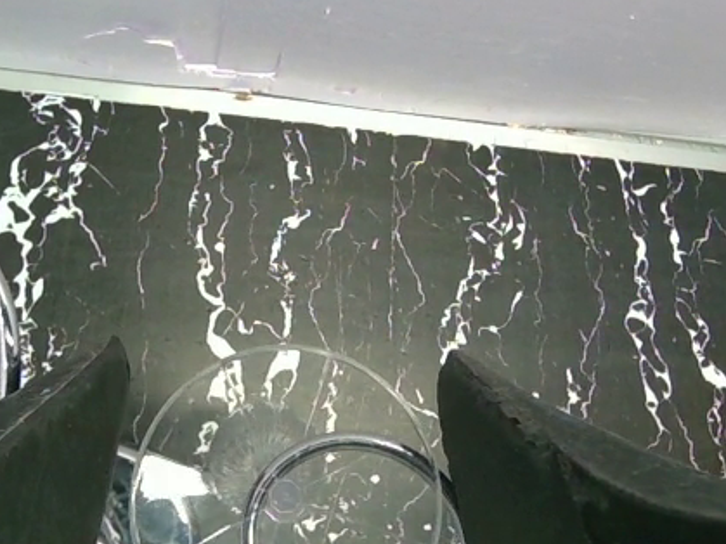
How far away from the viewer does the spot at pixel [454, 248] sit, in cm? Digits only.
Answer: 52.4
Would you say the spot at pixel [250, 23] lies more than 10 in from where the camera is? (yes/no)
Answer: yes
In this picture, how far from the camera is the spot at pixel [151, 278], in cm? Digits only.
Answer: 45.3
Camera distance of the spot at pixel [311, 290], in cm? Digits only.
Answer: 48.5
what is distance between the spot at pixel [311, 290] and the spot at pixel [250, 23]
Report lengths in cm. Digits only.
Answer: 18.5
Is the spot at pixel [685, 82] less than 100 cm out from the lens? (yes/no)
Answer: yes
